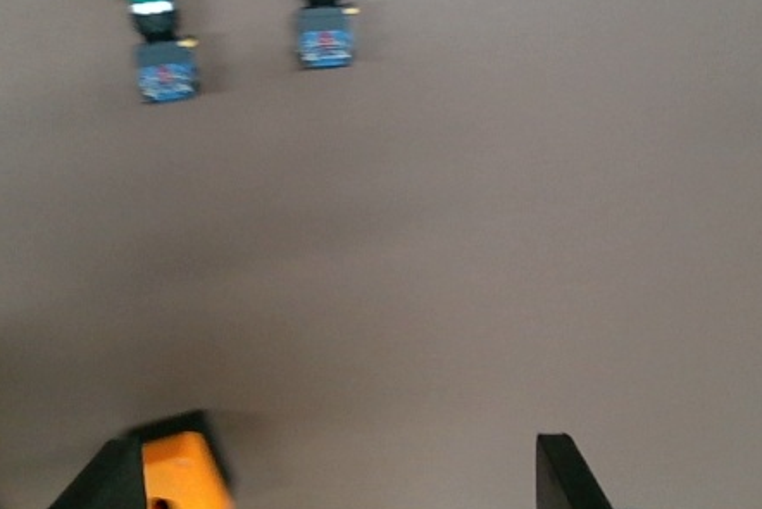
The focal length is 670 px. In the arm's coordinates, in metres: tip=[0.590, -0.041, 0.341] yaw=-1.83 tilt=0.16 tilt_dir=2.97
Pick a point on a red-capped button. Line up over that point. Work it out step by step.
Red-capped button: at (324, 4)
Going straight down, the gripper lands at: (358, 156)
Error right in the picture ≈ -0.020 m
Error up in the picture ≈ 0.110 m
Picture right, in the arm's axes = (cos(yaw), sin(yaw)) = (cos(-1.83), sin(-1.83)) = (-0.256, -0.967)
Picture up, in the arm's axes = (-sin(yaw), cos(yaw)) = (0.967, -0.256)
Move = error right × picture right + error up × picture up = -0.020 × (-0.256, -0.967) + 0.110 × (0.967, -0.256) = (0.111, -0.009) m
Goal = tip + move = (0.590, -0.041) + (0.111, -0.009) = (0.701, -0.050) m
Distance to move = √(0.111² + (-0.009)²) = 0.111 m
Lined up already (within 0.02 m)? 0.111 ≥ 0.02, so no
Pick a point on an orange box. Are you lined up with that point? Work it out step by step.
Orange box: at (185, 487)
Going straight down, the gripper lands at: (358, 156)
Error right in the picture ≈ -0.136 m
Error up in the picture ≈ -0.238 m
Picture right, in the arm's axes = (cos(yaw), sin(yaw)) = (cos(-1.83), sin(-1.83)) = (-0.256, -0.967)
Picture up, in the arm's axes = (-sin(yaw), cos(yaw)) = (0.967, -0.256)
Move = error right × picture right + error up × picture up = -0.136 × (-0.256, -0.967) + (-0.238) × (0.967, -0.256) = (-0.195, 0.192) m
Goal = tip + move = (0.590, -0.041) + (-0.195, 0.192) = (0.395, 0.151) m
Distance to move = √((-0.195)² + 0.192²) = 0.274 m
Lined up (within 0.02 m)? 0.274 ≥ 0.02, so no
